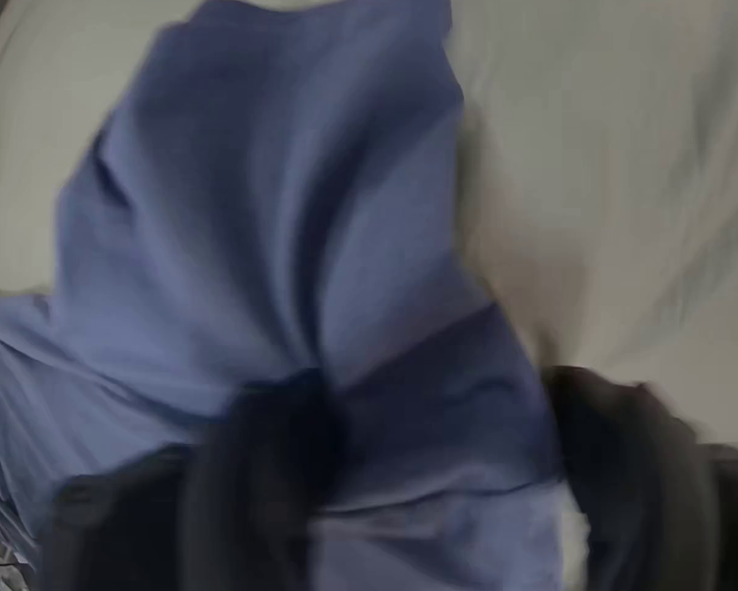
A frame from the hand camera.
The distance from the camera to the spot at <632, 307> is eight centimetres.
The distance between the lens and the spot at <544, 273> is nine centimetres.
In camera coordinates, the spot at <326, 0> has a depth of ten centimetres.
The image puts the spot at <386, 43> at a depth of nine centimetres.
Looking through the camera, the spot at <480, 64> is about nine centimetres away.
The spot at <369, 5> sits nine centimetres from the camera.
